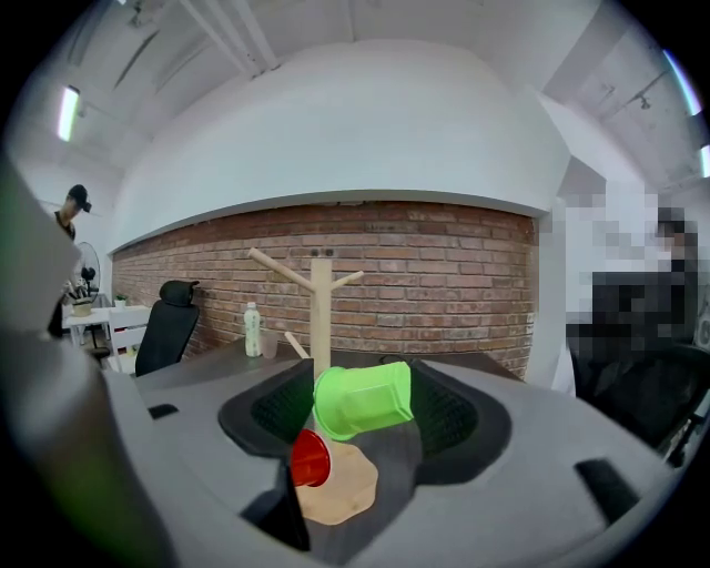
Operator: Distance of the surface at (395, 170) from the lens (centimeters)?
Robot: 58.5 cm
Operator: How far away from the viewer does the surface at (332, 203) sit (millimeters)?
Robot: 758 mm
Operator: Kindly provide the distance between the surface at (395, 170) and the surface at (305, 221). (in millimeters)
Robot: 468 mm
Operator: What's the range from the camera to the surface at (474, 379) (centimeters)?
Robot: 6.0 cm
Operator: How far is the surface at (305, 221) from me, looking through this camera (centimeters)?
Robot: 77.4 cm
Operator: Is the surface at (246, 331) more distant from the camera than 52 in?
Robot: no
